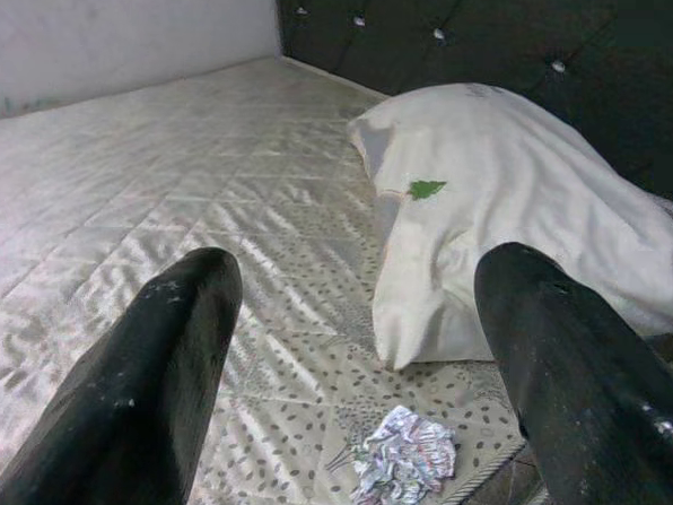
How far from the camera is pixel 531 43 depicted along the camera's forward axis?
833 mm

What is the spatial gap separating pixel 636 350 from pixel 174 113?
48.19 inches

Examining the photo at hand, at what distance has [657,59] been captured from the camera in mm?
692

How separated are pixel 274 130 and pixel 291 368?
0.67 metres

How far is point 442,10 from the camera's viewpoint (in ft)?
3.12

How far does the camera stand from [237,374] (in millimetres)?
517

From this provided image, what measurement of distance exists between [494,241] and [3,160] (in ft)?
3.33

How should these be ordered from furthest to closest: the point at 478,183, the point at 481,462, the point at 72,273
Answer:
the point at 72,273 > the point at 478,183 > the point at 481,462

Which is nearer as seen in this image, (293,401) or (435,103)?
(293,401)

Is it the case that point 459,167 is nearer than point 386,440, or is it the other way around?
point 386,440

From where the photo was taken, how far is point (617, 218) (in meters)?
0.48

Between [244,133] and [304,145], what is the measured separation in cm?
15.5

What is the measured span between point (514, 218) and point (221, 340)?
0.45m

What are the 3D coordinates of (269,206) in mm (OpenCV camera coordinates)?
(-116, -80, 794)

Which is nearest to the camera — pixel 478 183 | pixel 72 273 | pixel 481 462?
pixel 481 462

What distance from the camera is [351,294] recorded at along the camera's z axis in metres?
0.61

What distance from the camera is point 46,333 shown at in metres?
0.58

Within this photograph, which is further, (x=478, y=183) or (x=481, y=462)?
(x=478, y=183)

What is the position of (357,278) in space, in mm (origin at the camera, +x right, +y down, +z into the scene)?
(29, 36, 640)

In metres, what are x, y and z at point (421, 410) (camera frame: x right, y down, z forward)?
(0.088, 0.163, 0.476)

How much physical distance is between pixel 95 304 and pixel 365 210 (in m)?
0.43

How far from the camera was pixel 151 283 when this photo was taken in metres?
0.08

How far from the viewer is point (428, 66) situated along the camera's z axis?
3.406 ft
